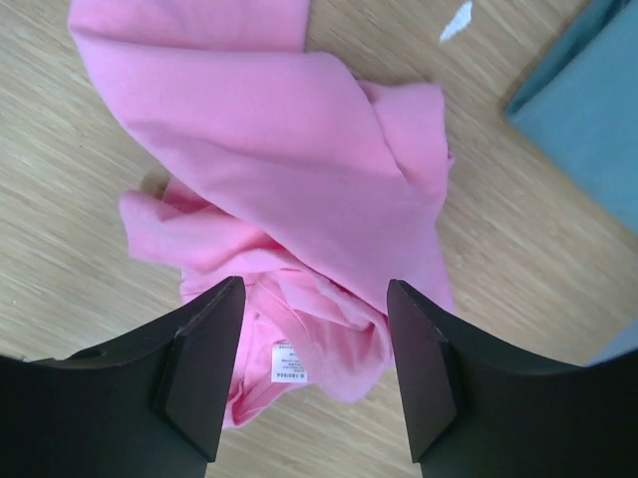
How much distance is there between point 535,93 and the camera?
257 millimetres

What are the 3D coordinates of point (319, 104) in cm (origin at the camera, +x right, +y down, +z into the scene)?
(-0.1, -8.3, 24.0)

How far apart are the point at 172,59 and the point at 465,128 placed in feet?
0.664

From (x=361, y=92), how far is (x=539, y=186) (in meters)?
0.167

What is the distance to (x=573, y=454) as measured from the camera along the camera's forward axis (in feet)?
0.148

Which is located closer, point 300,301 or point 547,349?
point 300,301

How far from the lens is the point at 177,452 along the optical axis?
0.083 meters

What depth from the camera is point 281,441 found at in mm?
384

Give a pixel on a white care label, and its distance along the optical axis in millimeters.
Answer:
(287, 363), 329 millimeters

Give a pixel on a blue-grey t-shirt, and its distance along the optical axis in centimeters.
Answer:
[588, 111], 25.4 centimeters

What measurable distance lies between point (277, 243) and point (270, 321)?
0.077 meters

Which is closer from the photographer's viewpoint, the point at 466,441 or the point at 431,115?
the point at 466,441

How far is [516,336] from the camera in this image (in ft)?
1.169

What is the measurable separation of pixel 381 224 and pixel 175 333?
19.5cm

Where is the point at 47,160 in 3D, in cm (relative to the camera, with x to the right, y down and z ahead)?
(-19.5, -5.6, 27.5)

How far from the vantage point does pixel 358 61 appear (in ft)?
0.870

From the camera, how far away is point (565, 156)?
271 mm

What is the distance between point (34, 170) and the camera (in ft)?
0.910

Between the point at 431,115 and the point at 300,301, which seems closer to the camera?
the point at 431,115
